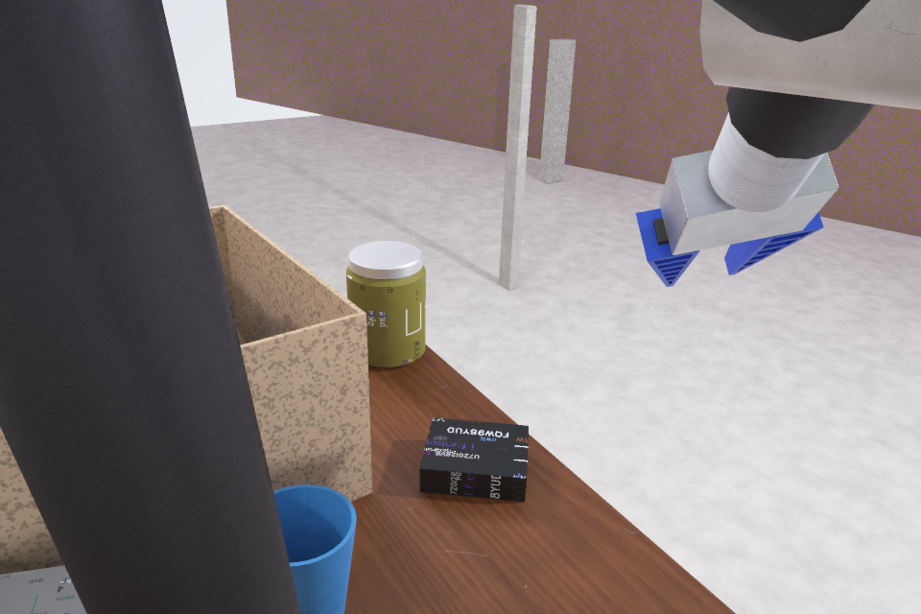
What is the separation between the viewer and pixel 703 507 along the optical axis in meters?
1.605

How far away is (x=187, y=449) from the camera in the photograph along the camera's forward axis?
15.8cm

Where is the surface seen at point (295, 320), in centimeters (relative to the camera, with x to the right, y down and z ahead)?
(-14.9, 1.3, 65.0)

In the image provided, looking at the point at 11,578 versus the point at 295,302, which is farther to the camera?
the point at 295,302

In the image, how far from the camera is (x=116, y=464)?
5.90 inches

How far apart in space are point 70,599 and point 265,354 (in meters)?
0.182

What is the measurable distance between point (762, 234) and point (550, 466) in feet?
1.032

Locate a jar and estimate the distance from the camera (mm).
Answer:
(389, 300), 749 mm

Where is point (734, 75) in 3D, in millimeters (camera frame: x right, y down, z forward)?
(95, -80, 248)

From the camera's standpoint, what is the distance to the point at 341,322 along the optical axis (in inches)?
20.66

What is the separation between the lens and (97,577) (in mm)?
167

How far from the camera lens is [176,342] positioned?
14.7cm

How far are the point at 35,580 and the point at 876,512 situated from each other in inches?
66.69

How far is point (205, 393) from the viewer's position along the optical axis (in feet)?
0.516

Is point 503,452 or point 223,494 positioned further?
point 503,452

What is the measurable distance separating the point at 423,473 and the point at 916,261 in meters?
3.083

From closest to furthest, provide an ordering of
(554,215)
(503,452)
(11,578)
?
1. (11,578)
2. (503,452)
3. (554,215)

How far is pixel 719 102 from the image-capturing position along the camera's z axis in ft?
11.775
